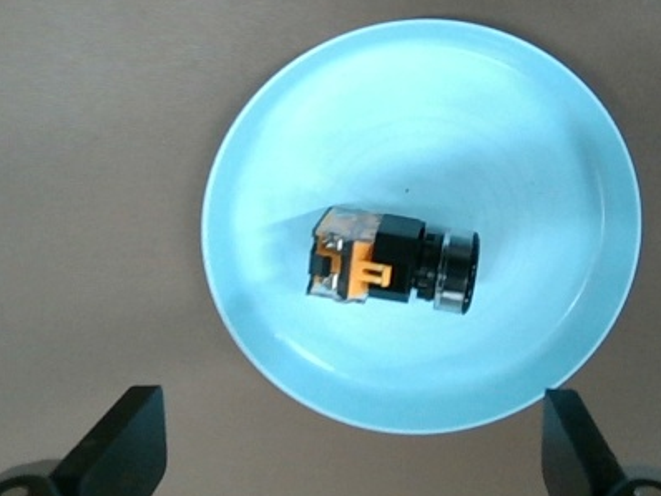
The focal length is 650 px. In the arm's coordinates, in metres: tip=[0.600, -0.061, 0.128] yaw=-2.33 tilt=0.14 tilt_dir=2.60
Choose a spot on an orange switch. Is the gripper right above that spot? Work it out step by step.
Orange switch: pixel (394, 266)
Spot straight below the gripper: (360, 287)
Gap right in the picture ~ 0.014 m
Gap up in the picture ~ 0.009 m
Picture right, in the arm's axes = (cos(yaw), sin(yaw)) = (cos(-2.33), sin(-2.33)) = (-0.688, -0.725)
Picture up, in the arm's axes = (-sin(yaw), cos(yaw)) = (0.725, -0.688)
Move = gap right * picture right + gap up * picture up = 0.014 * (-0.688, -0.725) + 0.009 * (0.725, -0.688) = (-0.003, -0.016) m
New position = tip + move = (0.600, -0.061) + (-0.003, -0.016) = (0.597, -0.077) m
Distance to move = sqrt((-0.003)**2 + (-0.016)**2) = 0.016 m
Lined up (within 0.02 m)? 0.016 < 0.02, so yes
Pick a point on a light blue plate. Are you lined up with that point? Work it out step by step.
Light blue plate: pixel (522, 141)
Spot straight below the gripper: (360, 287)
Gap right in the picture ~ 0.070 m
Gap up in the picture ~ 0.051 m
Picture right, in the arm's axes = (cos(yaw), sin(yaw)) = (cos(-2.33), sin(-2.33)) = (-0.688, -0.725)
Picture up, in the arm's axes = (-sin(yaw), cos(yaw)) = (0.725, -0.688)
Move = gap right * picture right + gap up * picture up = 0.070 * (-0.688, -0.725) + 0.051 * (0.725, -0.688) = (-0.011, -0.086) m
New position = tip + move = (0.600, -0.061) + (-0.011, -0.086) = (0.589, -0.147) m
Distance to move = sqrt((-0.011)**2 + (-0.086)**2) = 0.087 m
Lined up (within 0.02 m)? 0.087 >= 0.02, so no
